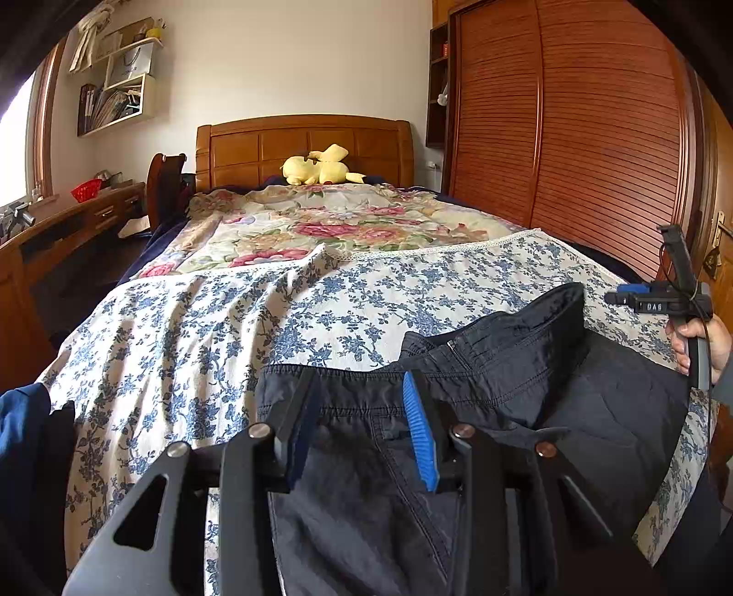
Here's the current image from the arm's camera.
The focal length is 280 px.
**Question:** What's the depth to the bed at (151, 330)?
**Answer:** 382 millimeters.

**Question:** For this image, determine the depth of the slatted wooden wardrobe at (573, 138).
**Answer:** 717 millimeters.

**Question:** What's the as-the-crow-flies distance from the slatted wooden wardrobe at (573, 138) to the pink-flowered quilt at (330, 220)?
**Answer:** 1049 millimeters.

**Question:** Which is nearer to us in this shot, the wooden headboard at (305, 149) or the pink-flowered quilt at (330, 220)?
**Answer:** The pink-flowered quilt.

